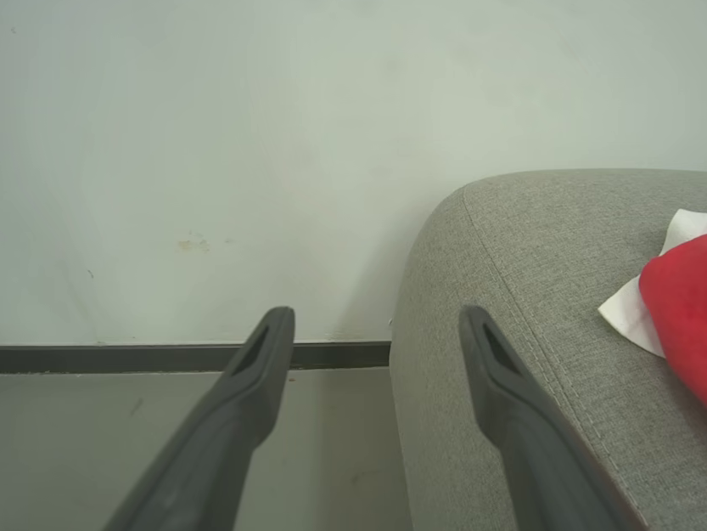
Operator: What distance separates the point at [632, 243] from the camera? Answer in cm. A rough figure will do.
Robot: 23 centimeters.
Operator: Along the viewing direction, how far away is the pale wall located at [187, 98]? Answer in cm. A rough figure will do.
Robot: 41 centimeters.
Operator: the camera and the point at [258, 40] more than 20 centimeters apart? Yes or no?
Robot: Yes.
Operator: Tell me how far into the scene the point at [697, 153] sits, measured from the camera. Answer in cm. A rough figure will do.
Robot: 42 centimeters.
